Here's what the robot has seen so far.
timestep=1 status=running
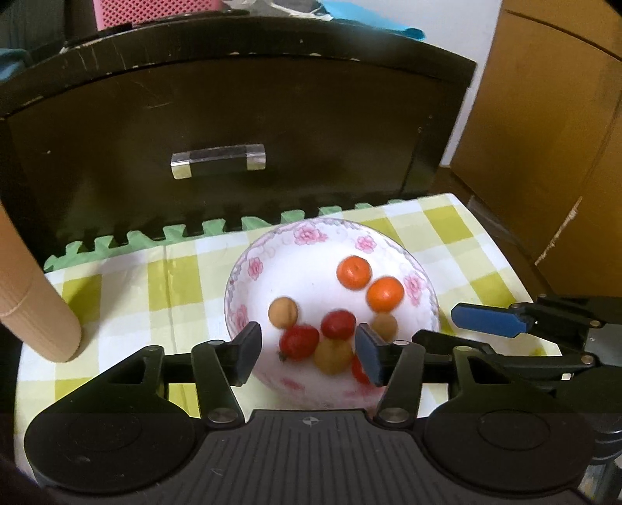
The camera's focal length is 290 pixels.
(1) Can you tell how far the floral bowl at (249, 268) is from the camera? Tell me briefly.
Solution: It's roughly 25.6 cm from the lens.
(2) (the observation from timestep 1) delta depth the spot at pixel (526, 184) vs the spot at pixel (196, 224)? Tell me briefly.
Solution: Depth difference is 28.3 cm.
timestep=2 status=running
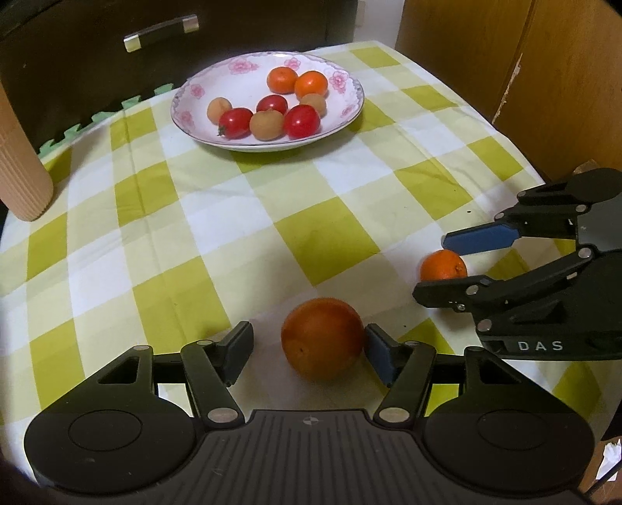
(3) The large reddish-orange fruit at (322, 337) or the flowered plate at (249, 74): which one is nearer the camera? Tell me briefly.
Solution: The large reddish-orange fruit is closer to the camera.
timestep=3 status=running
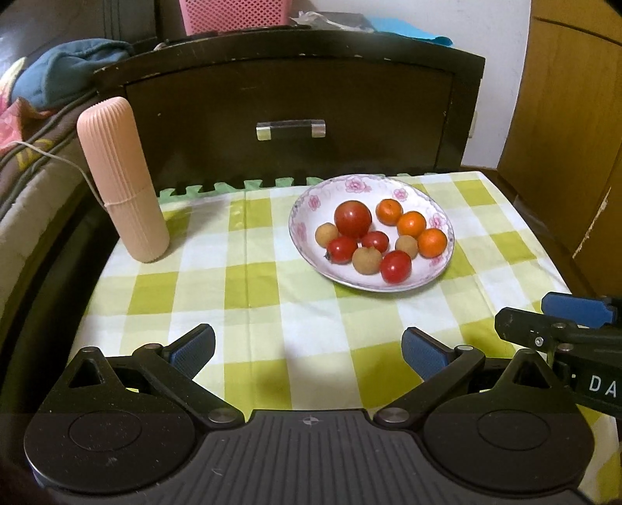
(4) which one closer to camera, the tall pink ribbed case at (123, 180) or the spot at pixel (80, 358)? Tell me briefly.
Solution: The spot at pixel (80, 358), I think.
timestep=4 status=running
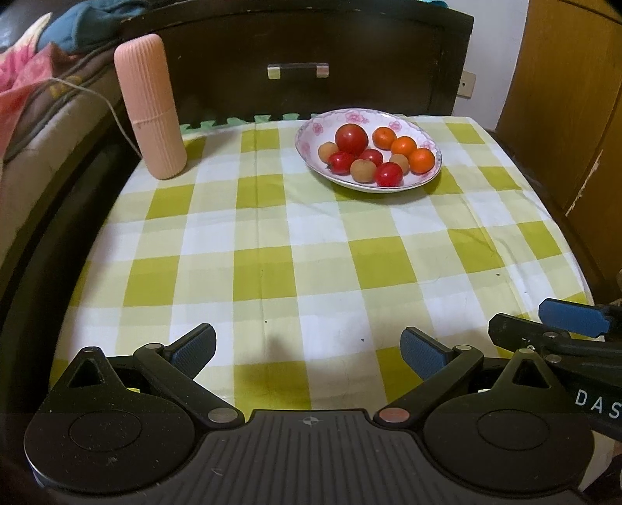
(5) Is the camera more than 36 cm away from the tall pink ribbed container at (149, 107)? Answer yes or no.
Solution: No
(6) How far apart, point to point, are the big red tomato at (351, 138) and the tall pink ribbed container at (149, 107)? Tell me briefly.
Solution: Looks like 24.3 cm.
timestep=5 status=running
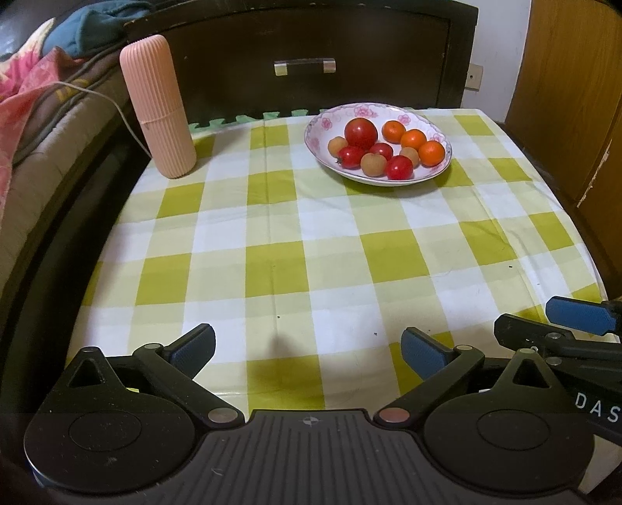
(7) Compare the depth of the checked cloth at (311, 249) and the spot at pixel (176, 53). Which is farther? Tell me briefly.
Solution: the spot at pixel (176, 53)
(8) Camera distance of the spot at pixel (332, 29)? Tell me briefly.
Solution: 32.4 cm, roughly.
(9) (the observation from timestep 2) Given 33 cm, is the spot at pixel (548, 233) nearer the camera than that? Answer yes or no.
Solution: Yes
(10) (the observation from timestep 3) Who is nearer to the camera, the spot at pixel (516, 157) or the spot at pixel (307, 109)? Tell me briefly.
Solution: The spot at pixel (307, 109) is nearer the lens.
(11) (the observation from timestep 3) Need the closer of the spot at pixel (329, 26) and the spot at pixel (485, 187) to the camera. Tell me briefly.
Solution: The spot at pixel (329, 26) sits closer.
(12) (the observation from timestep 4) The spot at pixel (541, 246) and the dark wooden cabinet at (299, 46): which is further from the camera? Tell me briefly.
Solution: The dark wooden cabinet at (299, 46), by depth.
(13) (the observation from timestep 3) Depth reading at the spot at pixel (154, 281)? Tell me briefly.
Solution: I'd estimate 29.6 cm.
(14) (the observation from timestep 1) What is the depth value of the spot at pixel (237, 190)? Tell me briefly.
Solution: Approximately 30.2 cm.
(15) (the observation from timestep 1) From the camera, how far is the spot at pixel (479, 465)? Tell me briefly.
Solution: About 3.9 cm from the camera.
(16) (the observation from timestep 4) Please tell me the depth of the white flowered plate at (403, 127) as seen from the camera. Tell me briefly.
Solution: Its depth is about 37.3 cm.
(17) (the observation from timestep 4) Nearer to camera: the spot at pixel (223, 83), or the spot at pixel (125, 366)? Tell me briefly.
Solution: The spot at pixel (125, 366) is nearer the lens.
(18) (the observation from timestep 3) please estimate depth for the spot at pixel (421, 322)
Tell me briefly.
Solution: The spot at pixel (421, 322) sits about 26.7 cm away.
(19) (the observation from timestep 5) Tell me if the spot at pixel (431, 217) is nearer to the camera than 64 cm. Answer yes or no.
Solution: Yes
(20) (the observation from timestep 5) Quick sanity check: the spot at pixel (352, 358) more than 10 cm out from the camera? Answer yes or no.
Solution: Yes
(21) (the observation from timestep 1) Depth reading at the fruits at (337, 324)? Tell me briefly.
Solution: Maybe 23.0 cm.
